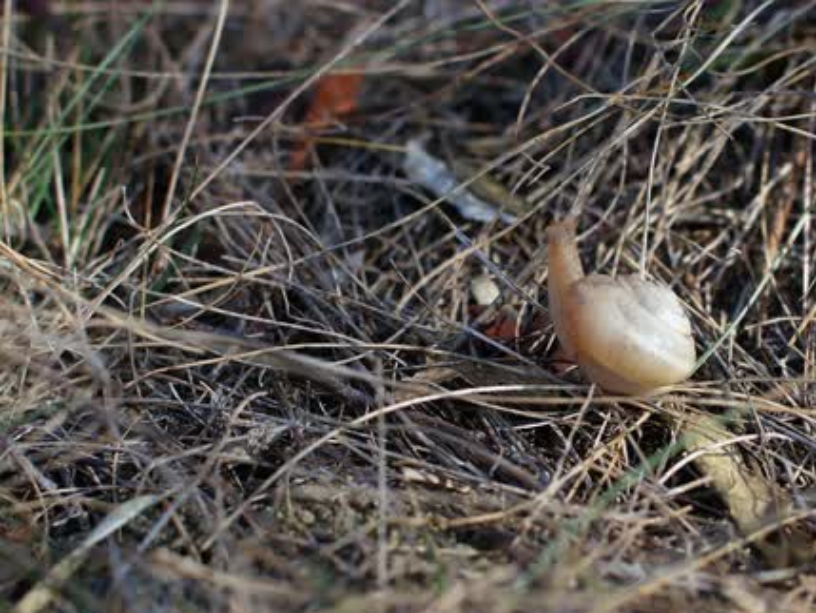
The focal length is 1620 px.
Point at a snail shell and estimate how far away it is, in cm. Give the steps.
Location: (617, 322)
Endpoints: (548, 237), (680, 381)
Size in the image = sqrt((680 - 548)**2 + (381 - 237)**2) = 195 px
True size ~ 2.7 cm
Distance = focal length * true size / size in the image = 1620 * 2.7 / 195 = 22.4 cm
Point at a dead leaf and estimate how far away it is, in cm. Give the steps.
Location: (328, 111)
Endpoints: (290, 168), (352, 73)
Size in the image = sqrt((352 - 290)**2 + (168 - 73)**2) = 113 px
True size ~ 2.1 cm
Distance = focal length * true size / size in the image = 1620 * 2.1 / 113 = 30.1 cm
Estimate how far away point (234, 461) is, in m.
0.227
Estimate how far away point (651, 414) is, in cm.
23.8
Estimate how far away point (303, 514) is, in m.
0.219
